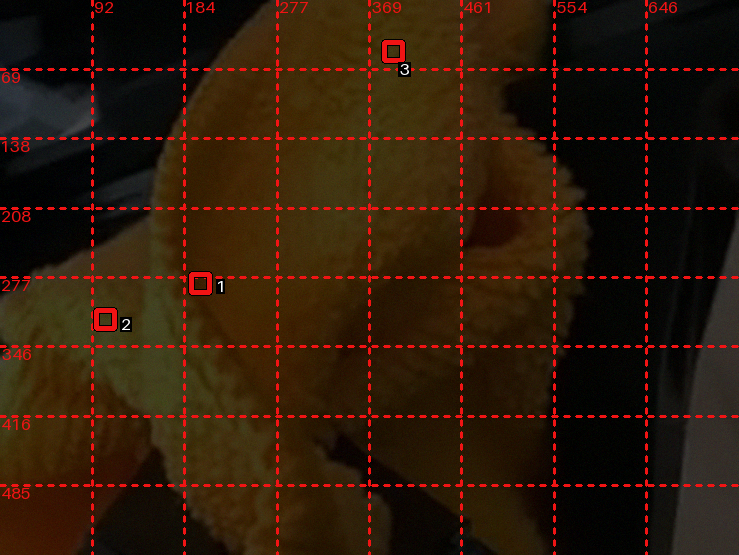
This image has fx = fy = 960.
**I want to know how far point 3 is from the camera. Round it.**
Estimated at 0.10 metres.

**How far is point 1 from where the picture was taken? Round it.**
Maybe 0.08 metres.

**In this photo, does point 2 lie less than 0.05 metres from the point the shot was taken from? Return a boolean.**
false

